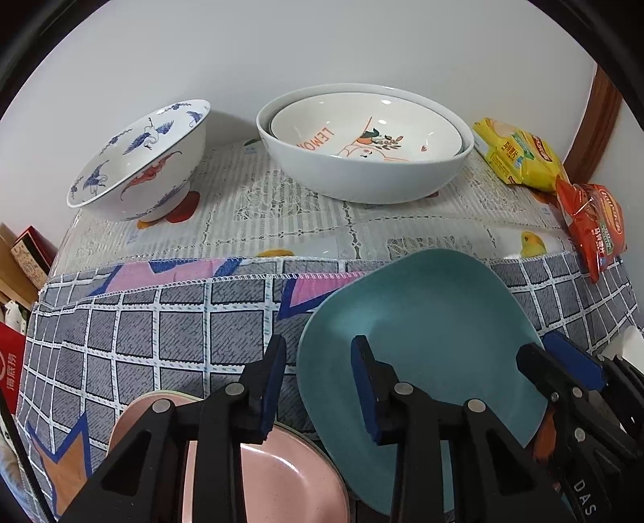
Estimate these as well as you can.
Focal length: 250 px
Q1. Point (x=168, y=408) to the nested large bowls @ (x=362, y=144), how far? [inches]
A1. around 10.9 in

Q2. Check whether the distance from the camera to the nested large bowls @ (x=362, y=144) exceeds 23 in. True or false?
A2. false

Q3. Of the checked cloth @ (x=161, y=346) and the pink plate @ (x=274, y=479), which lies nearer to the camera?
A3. the pink plate

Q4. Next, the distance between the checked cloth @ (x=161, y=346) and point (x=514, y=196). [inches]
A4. around 15.0 in

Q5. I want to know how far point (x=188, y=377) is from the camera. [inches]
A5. around 5.3 in

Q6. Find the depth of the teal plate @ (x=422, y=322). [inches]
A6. around 5.5 in

